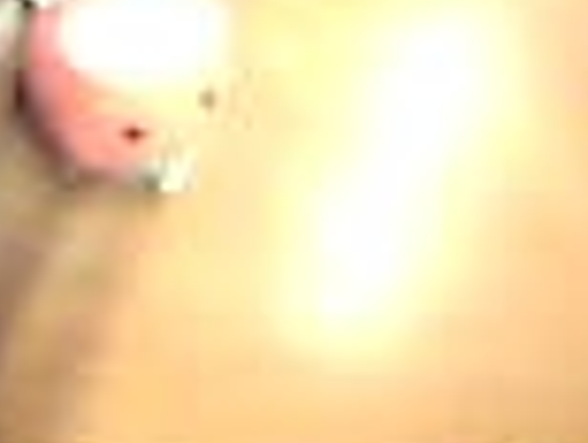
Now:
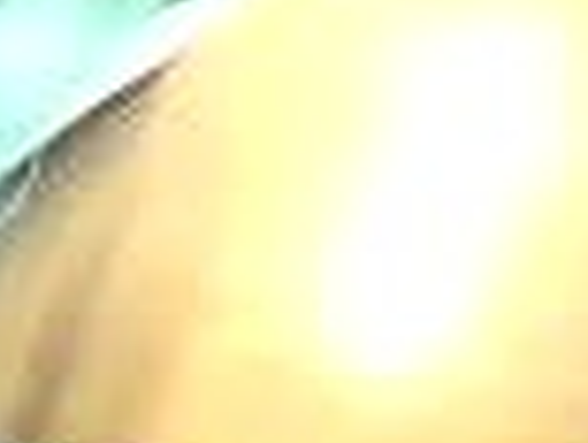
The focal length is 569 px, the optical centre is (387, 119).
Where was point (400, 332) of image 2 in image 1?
[282, 307]
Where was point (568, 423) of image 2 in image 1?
[495, 404]
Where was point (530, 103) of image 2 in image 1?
[431, 55]
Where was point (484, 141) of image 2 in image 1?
[375, 97]
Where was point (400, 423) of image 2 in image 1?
[290, 407]
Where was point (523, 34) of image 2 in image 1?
out of view
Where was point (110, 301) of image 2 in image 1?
out of view
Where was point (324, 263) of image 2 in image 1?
[183, 232]
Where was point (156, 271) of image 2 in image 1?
out of view
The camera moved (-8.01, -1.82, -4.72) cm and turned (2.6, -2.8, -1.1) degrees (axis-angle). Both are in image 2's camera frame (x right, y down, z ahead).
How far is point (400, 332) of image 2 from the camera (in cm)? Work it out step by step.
In image 1: (282, 307)
Lens distortion: too large to triangulate
Depth: about 49.5 cm
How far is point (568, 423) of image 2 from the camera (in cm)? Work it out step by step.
In image 1: (495, 404)
Lens distortion: too large to triangulate
Depth: about 66.2 cm
